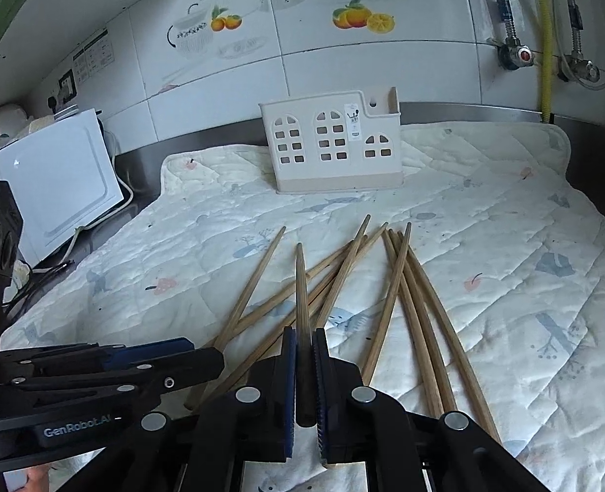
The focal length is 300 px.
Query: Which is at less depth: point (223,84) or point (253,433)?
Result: Point (253,433).
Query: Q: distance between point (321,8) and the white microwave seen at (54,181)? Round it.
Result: About 0.60 m.
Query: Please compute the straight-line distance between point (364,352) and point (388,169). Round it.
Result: About 0.29 m.
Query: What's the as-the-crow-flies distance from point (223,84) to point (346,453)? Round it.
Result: About 0.60 m.
